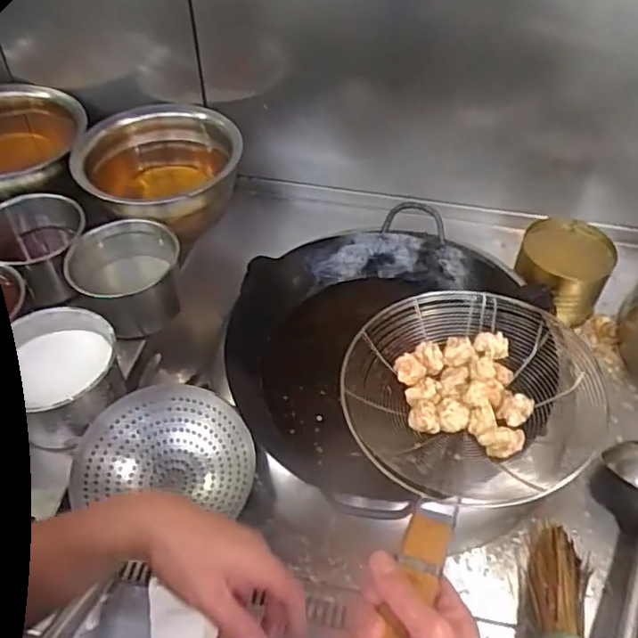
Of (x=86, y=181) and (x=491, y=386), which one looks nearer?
(x=491, y=386)

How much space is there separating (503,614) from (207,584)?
0.504 m

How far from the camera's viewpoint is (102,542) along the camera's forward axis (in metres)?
0.462

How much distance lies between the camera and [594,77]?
1.116 m

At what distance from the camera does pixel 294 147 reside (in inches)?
51.35

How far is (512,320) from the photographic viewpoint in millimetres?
733

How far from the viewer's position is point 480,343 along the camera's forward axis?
2.366ft

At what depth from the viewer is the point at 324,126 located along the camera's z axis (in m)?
1.248

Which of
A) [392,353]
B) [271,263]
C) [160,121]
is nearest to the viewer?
[392,353]

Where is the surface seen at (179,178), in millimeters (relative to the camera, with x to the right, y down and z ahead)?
(-286, -288, 1280)

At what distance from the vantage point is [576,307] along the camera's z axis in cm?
109.7

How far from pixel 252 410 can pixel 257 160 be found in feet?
2.269

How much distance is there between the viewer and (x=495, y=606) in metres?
0.810

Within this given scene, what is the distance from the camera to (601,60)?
1.071 meters

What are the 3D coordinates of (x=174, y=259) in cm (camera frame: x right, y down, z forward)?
(-25.1, -10.3, 108.2)

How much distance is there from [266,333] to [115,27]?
717mm

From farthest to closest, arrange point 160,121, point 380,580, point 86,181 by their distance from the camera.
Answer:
point 160,121, point 86,181, point 380,580

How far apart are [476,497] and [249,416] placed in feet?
1.206

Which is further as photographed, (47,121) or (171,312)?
(47,121)

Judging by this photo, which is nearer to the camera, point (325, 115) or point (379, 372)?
point (379, 372)

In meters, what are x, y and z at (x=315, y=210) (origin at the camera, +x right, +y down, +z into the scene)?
(-0.007, -0.241, 1.390)

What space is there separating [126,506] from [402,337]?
0.384 metres

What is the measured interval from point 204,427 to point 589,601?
56.4 cm
